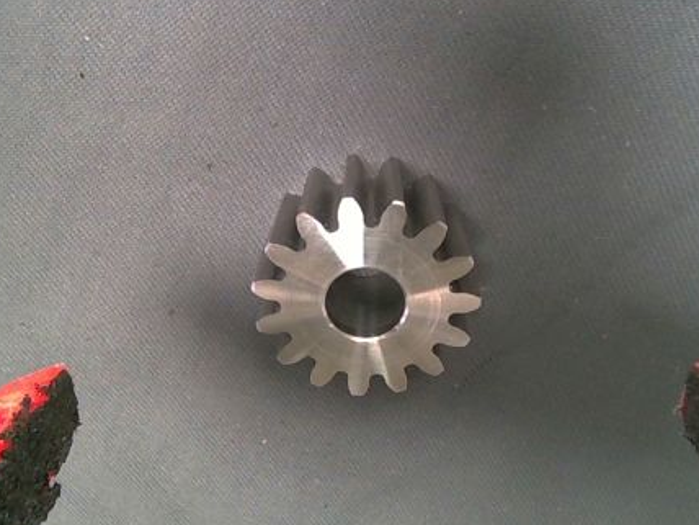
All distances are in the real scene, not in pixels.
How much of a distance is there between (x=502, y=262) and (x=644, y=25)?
0.054 meters

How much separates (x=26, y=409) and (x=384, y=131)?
0.266 feet

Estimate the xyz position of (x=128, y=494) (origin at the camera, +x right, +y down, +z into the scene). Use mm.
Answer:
(-61, 64, 172)

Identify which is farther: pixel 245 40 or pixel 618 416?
pixel 618 416

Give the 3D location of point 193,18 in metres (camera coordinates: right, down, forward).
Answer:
(-0.030, -0.047, 0.118)

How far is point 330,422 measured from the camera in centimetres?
16.0

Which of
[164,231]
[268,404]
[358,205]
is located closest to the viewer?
[358,205]

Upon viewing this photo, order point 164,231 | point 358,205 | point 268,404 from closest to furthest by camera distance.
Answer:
1. point 358,205
2. point 164,231
3. point 268,404

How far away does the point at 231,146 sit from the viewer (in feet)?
0.422

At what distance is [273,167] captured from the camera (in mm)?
131

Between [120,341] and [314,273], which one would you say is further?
[120,341]

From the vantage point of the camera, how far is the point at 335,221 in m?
0.113

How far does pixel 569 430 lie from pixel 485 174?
0.234 ft

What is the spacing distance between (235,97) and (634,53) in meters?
0.077

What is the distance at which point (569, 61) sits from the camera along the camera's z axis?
120mm

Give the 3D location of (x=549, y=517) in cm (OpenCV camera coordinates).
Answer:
(5.3, 6.8, 17.2)

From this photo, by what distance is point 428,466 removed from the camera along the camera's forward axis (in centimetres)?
16.5

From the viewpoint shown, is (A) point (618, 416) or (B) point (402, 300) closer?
(B) point (402, 300)

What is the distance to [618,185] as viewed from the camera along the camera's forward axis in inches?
5.14

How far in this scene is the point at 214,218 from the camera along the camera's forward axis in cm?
13.6

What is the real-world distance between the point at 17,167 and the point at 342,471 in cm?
10.8

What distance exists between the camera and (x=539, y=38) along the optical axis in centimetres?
11.8

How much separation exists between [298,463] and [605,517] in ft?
0.272
